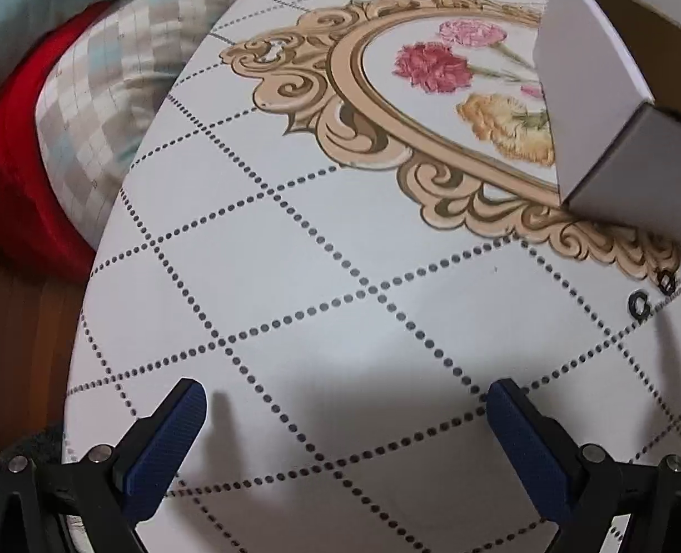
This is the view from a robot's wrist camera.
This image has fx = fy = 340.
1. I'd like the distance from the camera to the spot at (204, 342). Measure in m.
Depth: 0.131 meters.
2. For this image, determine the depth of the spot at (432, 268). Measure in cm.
Its depth is about 12.8 centimeters.
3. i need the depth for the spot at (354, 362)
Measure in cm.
It's about 12.2 centimeters away.
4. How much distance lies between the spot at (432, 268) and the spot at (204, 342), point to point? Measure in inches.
Somewhere around 3.8 inches.
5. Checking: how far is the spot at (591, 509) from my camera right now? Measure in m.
0.044 meters or so.
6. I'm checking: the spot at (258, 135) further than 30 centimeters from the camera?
No.
